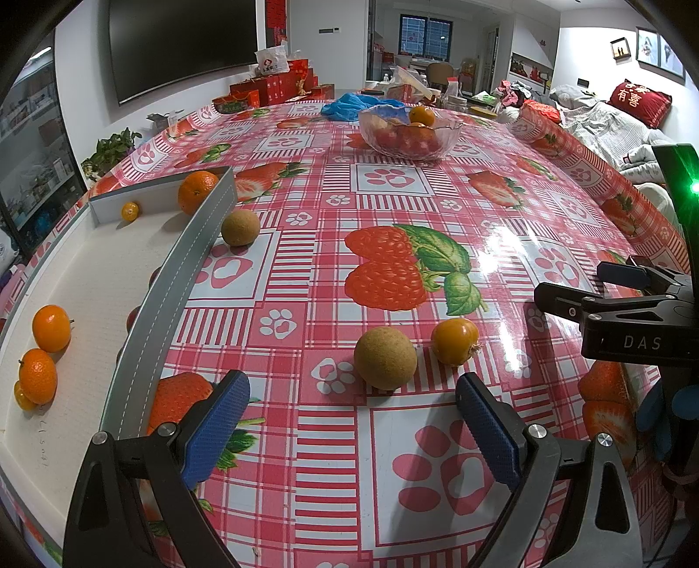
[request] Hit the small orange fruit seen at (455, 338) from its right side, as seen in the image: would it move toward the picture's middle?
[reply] yes
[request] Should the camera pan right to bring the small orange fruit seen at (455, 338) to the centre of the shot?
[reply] yes
